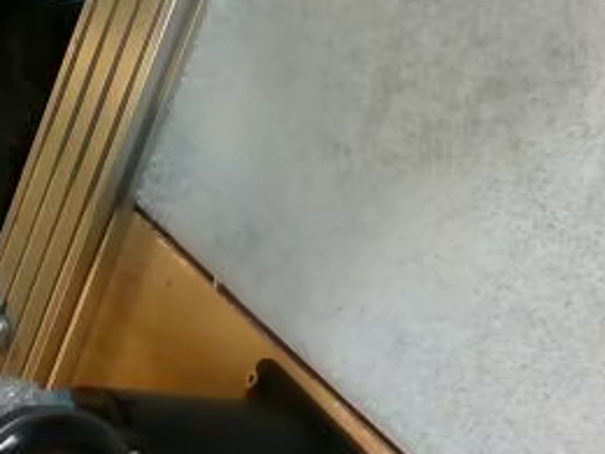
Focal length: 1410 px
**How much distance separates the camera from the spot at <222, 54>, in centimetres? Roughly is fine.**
The camera is 63 centimetres from the spot at <222, 54>.

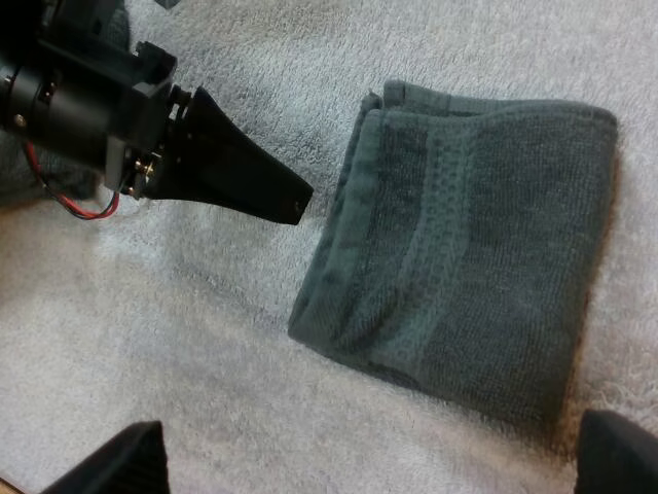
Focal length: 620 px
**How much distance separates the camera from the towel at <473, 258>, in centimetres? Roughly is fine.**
The camera is 32 centimetres from the towel at <473, 258>.

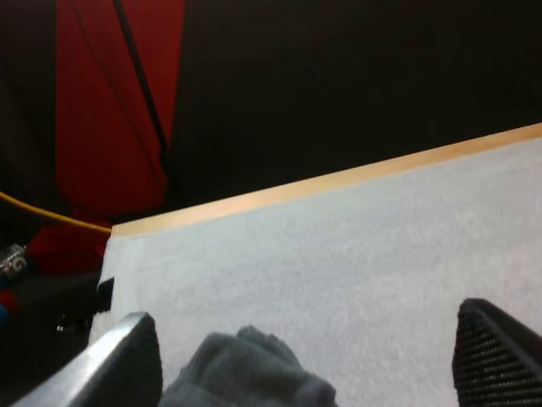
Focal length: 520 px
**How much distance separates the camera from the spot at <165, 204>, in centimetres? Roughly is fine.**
The camera is 156 centimetres from the spot at <165, 204>.

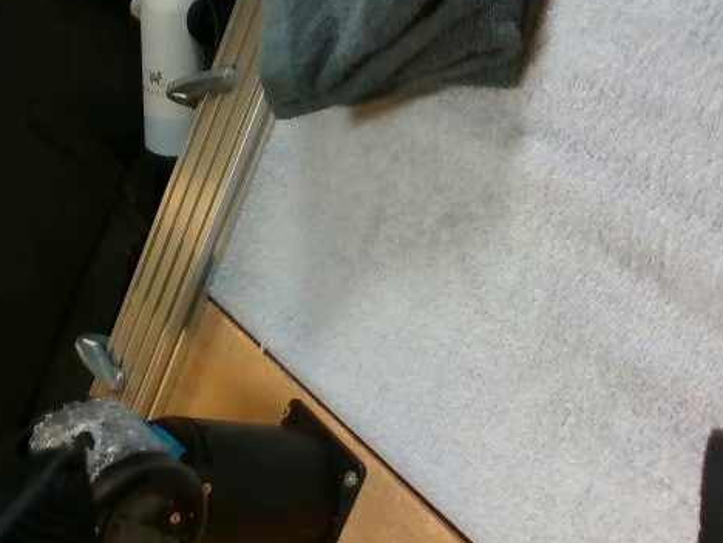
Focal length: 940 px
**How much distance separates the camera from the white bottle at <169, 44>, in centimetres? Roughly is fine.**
The camera is 117 centimetres from the white bottle at <169, 44>.

